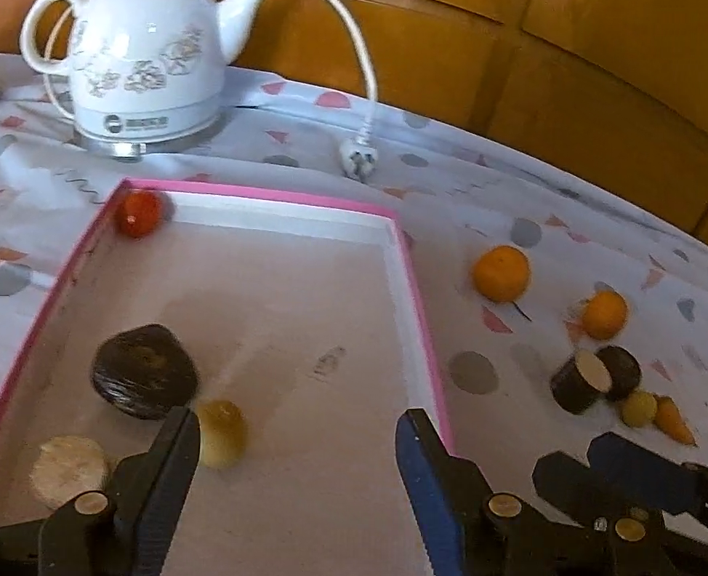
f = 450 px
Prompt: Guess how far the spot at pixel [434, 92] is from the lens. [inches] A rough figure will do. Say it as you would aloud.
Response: eighteen inches

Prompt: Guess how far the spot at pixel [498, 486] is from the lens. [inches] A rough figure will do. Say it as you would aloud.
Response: eight inches

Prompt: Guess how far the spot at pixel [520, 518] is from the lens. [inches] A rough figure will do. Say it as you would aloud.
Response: three inches

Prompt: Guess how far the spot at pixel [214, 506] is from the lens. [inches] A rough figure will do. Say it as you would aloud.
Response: six inches

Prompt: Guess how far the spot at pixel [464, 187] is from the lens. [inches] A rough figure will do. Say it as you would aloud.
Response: seventeen inches

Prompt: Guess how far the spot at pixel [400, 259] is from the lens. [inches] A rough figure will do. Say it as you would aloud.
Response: ten inches

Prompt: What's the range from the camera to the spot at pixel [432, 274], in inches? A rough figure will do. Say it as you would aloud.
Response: twelve inches

